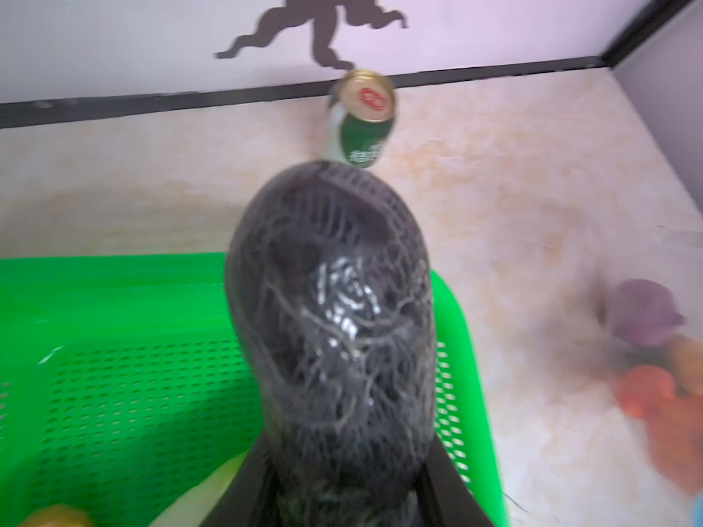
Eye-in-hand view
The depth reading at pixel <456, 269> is 36.1 centimetres.
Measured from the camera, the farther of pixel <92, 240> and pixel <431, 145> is pixel <431, 145>.
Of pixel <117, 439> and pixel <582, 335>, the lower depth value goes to pixel <117, 439>.
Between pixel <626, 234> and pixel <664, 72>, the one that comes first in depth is pixel <626, 234>.
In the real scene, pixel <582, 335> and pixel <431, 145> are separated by 29.5 centimetres, point to point.
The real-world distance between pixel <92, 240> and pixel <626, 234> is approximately 67.7 centimetres.
